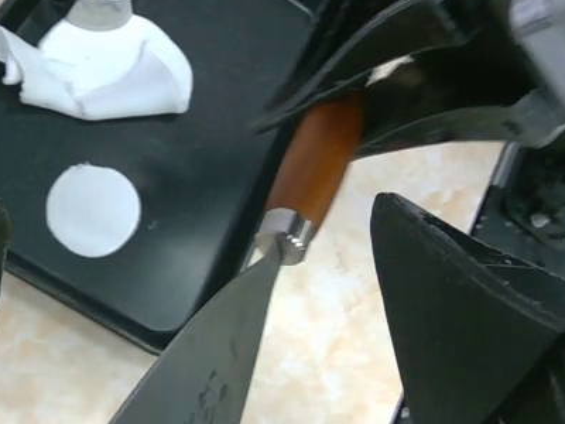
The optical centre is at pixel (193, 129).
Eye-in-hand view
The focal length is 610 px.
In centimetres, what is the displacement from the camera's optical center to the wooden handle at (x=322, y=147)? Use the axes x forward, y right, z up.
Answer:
(24.7, 5.2, -0.7)
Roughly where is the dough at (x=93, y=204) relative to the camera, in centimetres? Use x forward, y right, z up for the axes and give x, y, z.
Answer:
(42.4, -6.9, -5.1)
